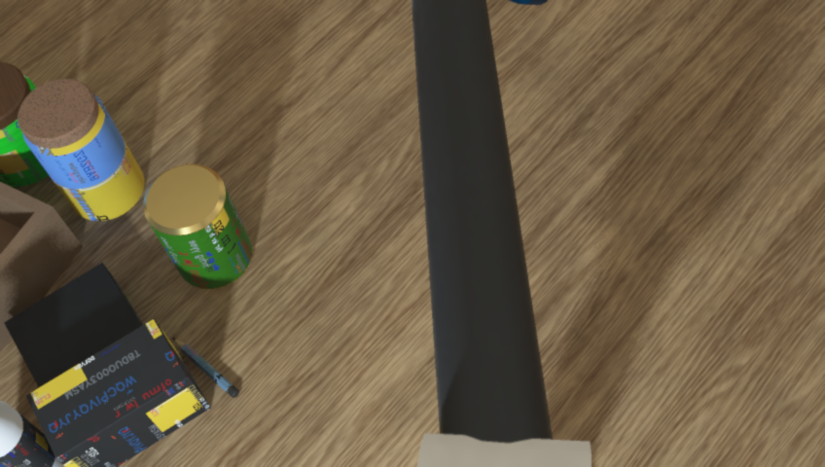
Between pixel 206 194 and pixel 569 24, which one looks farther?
pixel 569 24

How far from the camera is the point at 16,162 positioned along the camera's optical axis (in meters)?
1.024

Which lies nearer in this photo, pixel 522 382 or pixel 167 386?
pixel 522 382

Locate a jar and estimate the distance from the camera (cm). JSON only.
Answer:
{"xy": [81, 149], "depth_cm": 93.1}

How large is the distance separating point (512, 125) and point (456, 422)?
648 mm

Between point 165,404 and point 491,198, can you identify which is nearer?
point 491,198

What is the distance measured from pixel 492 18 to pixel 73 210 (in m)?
0.485

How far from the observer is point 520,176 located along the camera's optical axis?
1010mm

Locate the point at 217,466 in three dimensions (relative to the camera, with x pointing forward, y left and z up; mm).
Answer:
(889, 169, -201)

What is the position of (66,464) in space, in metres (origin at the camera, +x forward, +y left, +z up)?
(0.846, 0.284, -0.190)

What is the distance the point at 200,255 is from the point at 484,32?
40.8 cm

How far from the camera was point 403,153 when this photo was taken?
1.038m

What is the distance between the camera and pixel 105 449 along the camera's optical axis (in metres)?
0.863

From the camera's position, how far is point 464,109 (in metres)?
0.554

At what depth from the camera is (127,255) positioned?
1.008m

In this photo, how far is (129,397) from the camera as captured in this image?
0.852 meters

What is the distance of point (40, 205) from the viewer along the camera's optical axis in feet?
3.138

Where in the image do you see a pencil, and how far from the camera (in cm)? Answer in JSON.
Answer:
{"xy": [207, 369], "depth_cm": 92.8}

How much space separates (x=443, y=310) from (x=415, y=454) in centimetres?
43.2
